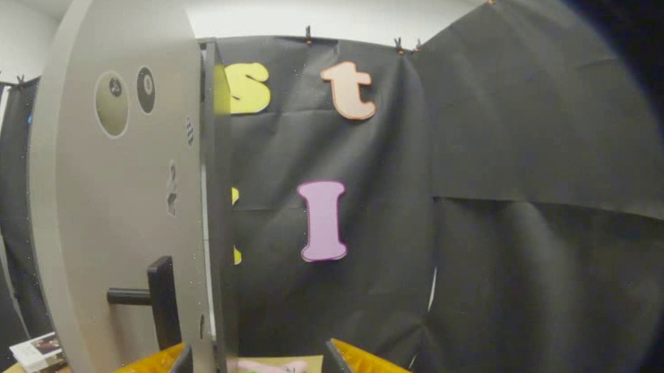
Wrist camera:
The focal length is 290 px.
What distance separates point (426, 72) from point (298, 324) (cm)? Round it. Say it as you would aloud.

one hundred twenty-four centimetres

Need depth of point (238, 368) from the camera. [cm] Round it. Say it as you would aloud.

fifty-seven centimetres

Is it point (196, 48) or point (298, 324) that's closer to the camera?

point (196, 48)

